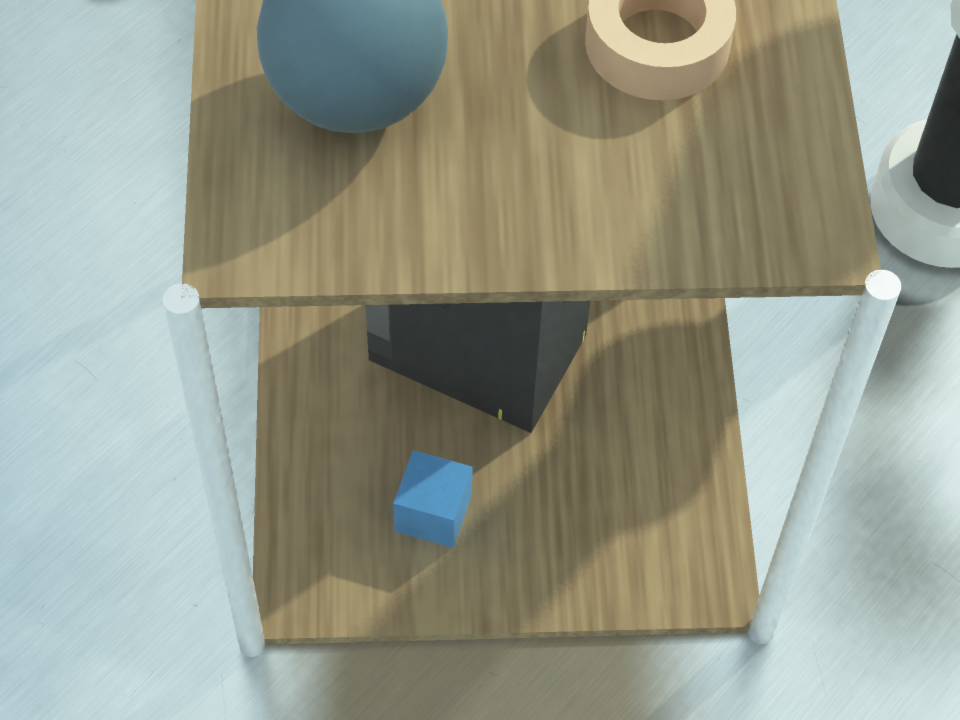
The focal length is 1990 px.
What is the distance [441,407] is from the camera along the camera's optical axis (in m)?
1.000

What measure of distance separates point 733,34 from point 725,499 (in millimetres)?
301

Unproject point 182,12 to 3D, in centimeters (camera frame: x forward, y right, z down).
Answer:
(113.6, -17.0, -19.8)

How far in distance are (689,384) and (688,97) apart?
11.93 inches

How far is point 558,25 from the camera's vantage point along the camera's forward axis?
0.744 metres

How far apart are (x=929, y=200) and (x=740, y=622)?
252 mm

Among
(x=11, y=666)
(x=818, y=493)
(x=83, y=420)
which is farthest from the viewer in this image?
(x=83, y=420)

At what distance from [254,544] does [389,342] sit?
0.392 feet

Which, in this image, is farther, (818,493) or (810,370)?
(810,370)

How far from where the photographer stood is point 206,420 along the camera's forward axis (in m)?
0.741

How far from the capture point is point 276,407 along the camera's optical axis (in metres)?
0.998

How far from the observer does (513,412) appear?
38.72 inches

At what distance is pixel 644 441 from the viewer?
3.254 feet

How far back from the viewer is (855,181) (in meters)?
0.710

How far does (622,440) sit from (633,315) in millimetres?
74

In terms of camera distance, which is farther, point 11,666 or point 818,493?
point 11,666

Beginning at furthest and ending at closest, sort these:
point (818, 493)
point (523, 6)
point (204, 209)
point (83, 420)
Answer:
point (83, 420)
point (818, 493)
point (523, 6)
point (204, 209)

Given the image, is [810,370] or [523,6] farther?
[810,370]

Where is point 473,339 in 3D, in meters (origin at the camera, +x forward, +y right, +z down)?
(0.944, -0.003, -0.010)

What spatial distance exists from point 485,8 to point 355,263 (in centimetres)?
12.4

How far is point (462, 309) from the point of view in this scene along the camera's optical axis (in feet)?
3.039

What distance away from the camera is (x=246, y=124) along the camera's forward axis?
0.718m

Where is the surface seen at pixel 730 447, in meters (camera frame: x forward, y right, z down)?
(0.991, 0.124, 0.043)
